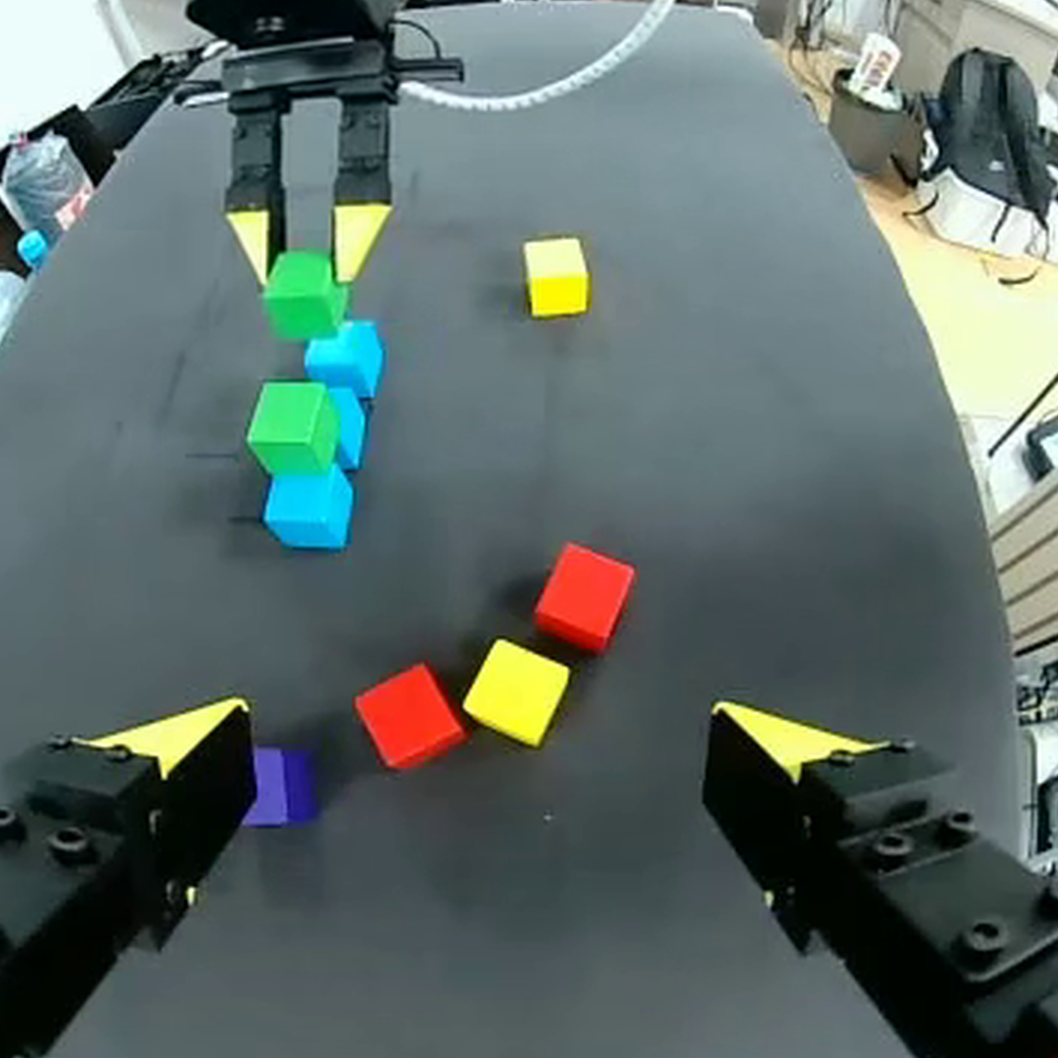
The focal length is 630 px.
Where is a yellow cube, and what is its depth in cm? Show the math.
Pixel: (518, 685)
Endpoints: (478, 672), (553, 710)
Apparent span = √((553 - 478)² + (710 - 672)²) = 84 px
Physical span ≈ 3.1 cm
Distance from the camera = focal length · physical span / apparent span = 630 · 3.1 / 84 = 23.2 cm
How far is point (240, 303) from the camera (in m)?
0.376
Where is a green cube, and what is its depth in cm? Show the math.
Pixel: (300, 425)
Endpoints: (249, 428), (339, 428)
Apparent span = 339 - 249 = 90 px
Physical span ≈ 3.9 cm
Distance from the camera = focal length · physical span / apparent span = 630 · 3.9 / 90 = 27.3 cm
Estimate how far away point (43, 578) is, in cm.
29.7
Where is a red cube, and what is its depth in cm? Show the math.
Pixel: (584, 596)
Endpoints: (565, 641), (602, 556)
Apparent span = √((602 - 565)² + (641 - 556)²) = 93 px
Physical span ≈ 3.6 cm
Distance from the camera = focal length · physical span / apparent span = 630 · 3.6 / 93 = 24.4 cm
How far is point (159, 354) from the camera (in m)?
0.365
